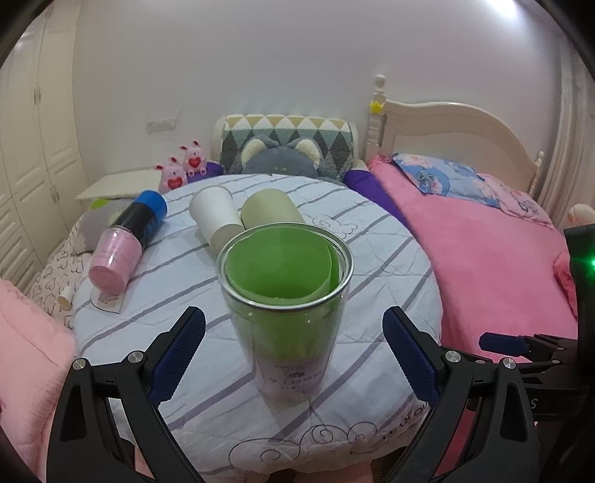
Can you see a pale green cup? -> Yes
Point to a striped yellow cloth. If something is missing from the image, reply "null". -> null
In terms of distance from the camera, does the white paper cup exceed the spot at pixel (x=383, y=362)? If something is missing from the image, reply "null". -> Yes
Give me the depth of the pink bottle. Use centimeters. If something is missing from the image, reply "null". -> 21.7 cm
